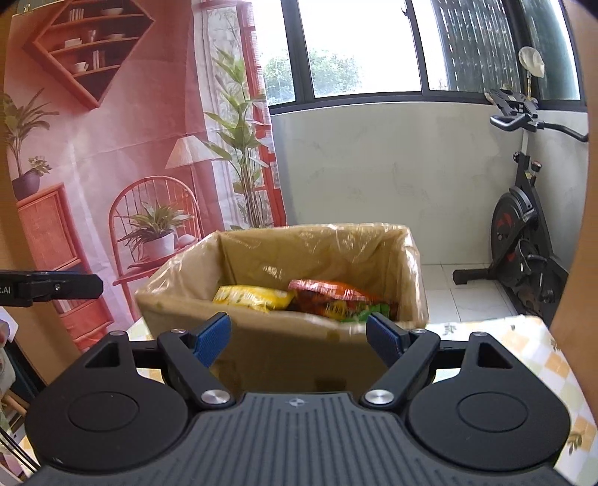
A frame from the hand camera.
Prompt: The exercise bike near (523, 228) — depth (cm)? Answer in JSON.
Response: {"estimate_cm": 91.0}

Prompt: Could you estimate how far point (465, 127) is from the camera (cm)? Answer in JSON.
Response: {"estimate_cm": 121.2}

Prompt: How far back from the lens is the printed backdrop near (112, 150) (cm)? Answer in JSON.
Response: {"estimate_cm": 82.8}

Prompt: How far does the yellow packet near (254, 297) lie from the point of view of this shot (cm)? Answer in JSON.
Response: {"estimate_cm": 34.0}

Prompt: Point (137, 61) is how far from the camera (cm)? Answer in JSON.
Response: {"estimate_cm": 79.1}

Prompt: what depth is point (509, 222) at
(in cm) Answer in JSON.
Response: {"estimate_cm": 105.0}

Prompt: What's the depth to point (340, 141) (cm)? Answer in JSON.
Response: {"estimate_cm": 146.3}

